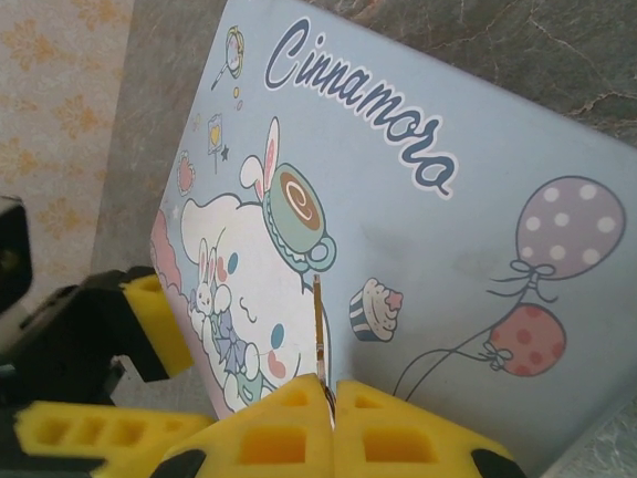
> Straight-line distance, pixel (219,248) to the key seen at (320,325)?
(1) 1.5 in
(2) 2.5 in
(2)
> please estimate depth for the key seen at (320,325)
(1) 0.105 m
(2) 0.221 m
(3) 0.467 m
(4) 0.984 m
(1)
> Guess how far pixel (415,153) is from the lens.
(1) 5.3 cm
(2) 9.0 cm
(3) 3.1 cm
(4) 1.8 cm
(2)
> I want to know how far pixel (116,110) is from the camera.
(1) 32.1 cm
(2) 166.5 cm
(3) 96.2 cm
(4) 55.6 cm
(4)
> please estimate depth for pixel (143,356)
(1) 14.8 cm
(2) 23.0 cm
(2)
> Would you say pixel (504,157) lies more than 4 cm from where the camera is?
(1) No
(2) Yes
(2)
